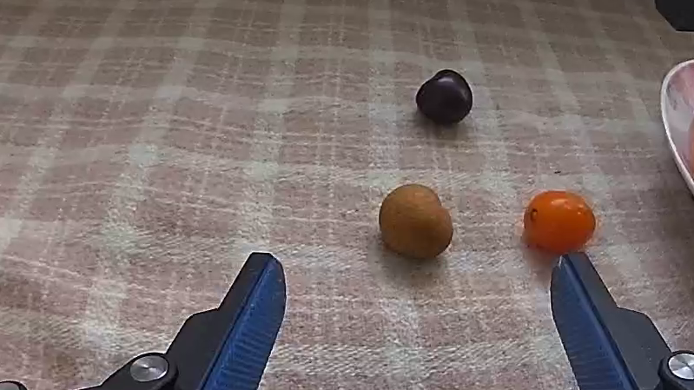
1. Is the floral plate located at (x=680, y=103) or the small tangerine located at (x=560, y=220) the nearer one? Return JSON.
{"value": "small tangerine"}
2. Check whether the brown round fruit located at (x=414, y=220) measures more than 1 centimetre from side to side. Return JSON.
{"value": true}
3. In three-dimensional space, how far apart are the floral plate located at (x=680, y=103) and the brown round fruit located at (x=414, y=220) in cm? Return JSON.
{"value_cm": 16}
